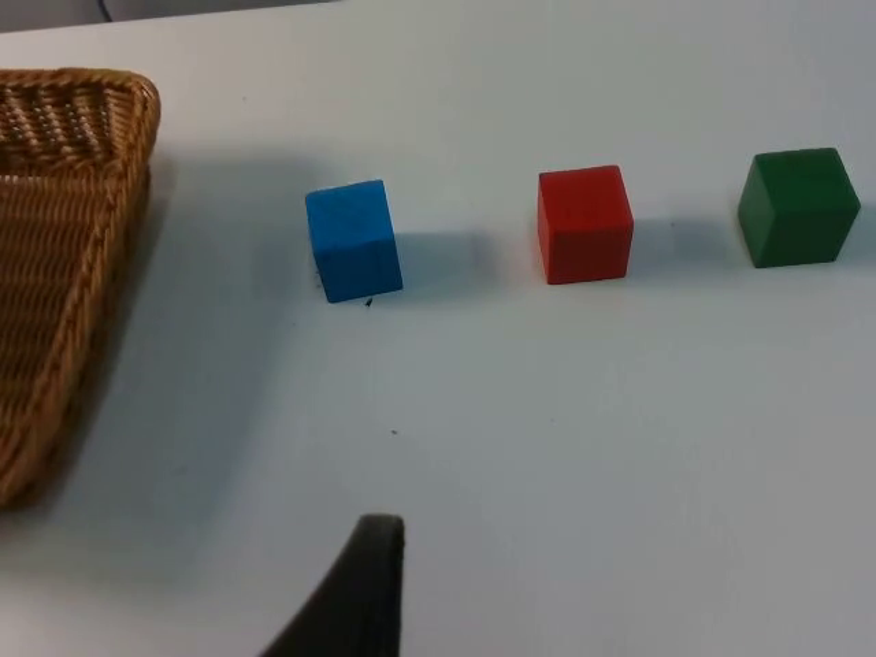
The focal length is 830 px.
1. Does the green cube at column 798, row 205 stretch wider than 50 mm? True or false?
True
